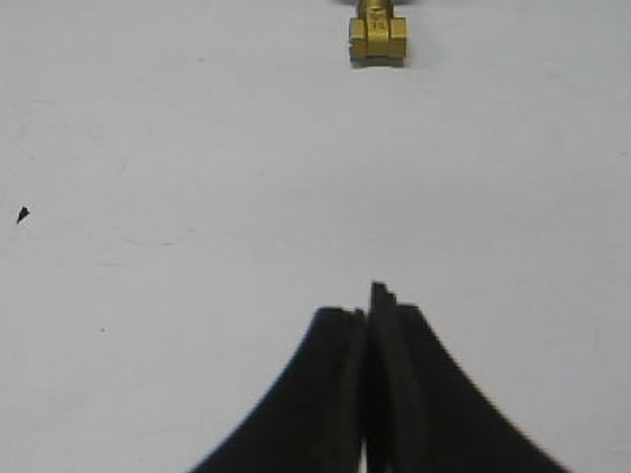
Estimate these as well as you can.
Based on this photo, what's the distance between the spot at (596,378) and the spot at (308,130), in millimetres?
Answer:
198 millimetres
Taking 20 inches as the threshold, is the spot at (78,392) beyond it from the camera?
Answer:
no
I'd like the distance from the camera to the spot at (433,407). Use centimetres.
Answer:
8.9 centimetres
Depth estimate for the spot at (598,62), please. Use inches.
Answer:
18.0 inches
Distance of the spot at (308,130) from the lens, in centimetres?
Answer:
43.3 centimetres
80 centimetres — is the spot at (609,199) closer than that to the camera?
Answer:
yes
